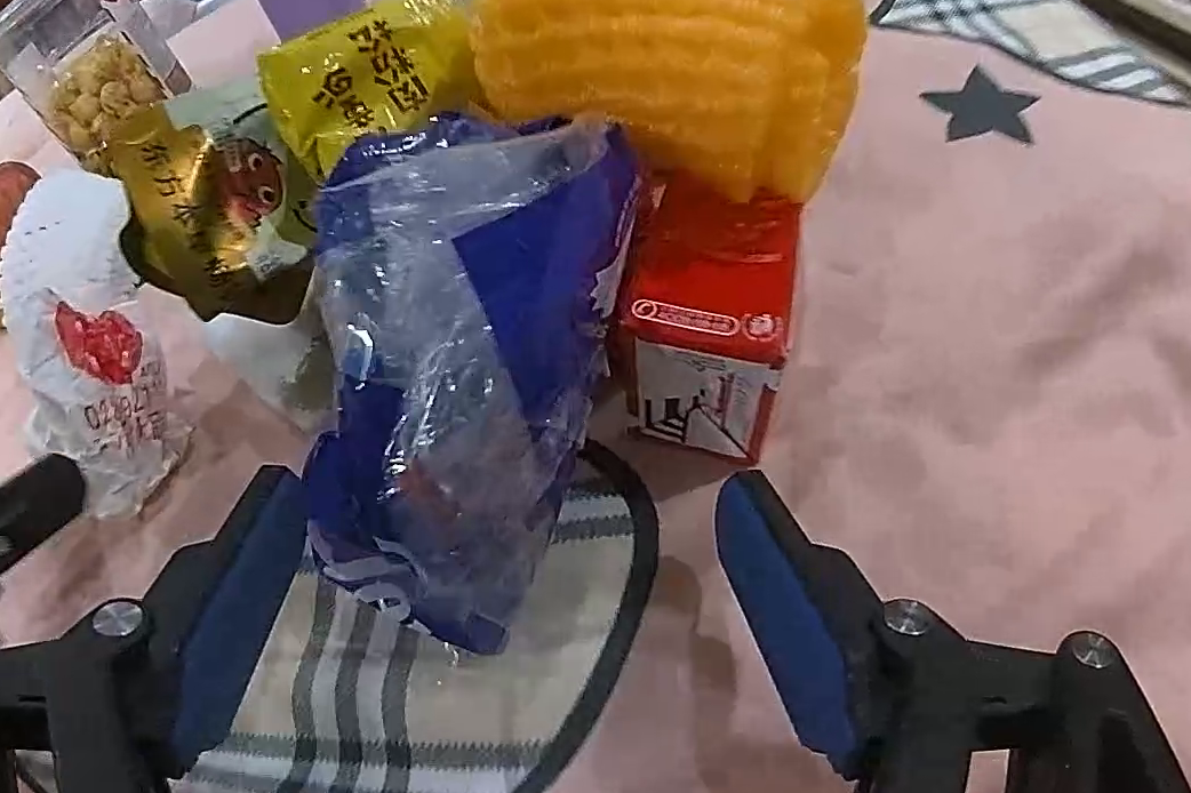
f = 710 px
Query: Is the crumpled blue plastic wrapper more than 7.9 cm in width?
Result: No.
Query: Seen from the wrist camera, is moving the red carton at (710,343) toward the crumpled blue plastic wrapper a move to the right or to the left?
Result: Left.
